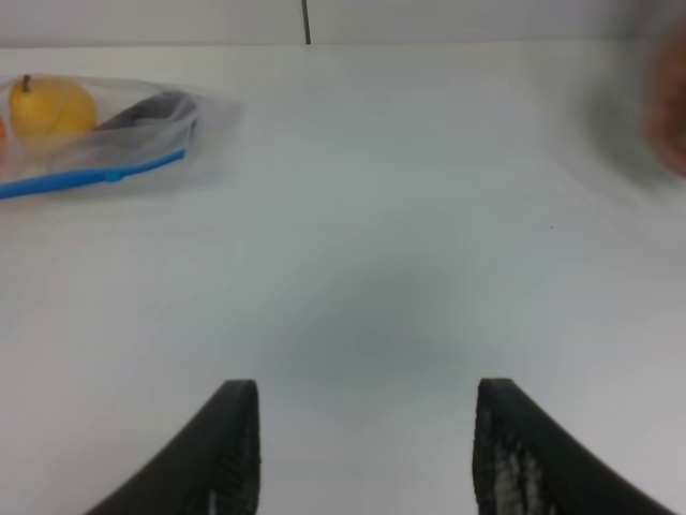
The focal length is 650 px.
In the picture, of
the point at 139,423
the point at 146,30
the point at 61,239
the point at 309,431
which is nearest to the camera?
the point at 139,423

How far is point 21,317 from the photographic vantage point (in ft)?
1.505

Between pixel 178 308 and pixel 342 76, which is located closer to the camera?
pixel 178 308

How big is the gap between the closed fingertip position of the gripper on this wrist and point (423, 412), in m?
0.282

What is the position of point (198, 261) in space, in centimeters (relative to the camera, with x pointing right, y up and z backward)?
(-10.9, -0.2, -48.5)

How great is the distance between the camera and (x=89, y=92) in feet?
1.832

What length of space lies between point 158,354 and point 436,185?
0.252 m

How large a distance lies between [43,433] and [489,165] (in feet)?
1.253

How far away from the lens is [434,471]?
14.45 inches

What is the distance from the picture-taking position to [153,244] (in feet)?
1.639

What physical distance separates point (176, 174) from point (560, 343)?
1.095ft

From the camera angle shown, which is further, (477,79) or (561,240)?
(477,79)

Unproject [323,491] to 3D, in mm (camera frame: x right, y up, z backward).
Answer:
(-12, -129, -362)

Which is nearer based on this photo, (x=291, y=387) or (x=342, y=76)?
(x=291, y=387)

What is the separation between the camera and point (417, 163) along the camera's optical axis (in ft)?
1.803

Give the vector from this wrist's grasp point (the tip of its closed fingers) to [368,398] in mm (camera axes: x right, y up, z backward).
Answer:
(11, -56, -280)

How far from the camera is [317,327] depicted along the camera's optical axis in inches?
17.25

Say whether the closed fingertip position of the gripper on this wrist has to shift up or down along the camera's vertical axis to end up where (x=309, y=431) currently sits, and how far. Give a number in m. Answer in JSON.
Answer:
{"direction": "down", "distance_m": 0.072}

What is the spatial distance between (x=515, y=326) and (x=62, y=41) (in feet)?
1.830

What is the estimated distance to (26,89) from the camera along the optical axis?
0.529 m

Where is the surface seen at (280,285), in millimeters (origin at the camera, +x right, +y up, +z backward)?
(-46, -19, -464)

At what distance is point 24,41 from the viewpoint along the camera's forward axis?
2.284 feet

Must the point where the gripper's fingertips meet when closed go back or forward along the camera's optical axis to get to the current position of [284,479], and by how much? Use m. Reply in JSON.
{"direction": "forward", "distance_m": 0.248}

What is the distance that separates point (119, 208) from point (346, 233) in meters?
0.186

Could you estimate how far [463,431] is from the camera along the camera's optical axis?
1.251 ft

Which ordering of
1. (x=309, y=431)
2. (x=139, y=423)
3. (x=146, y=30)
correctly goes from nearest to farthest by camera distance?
(x=139, y=423) < (x=309, y=431) < (x=146, y=30)

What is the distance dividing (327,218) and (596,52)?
34.5 cm
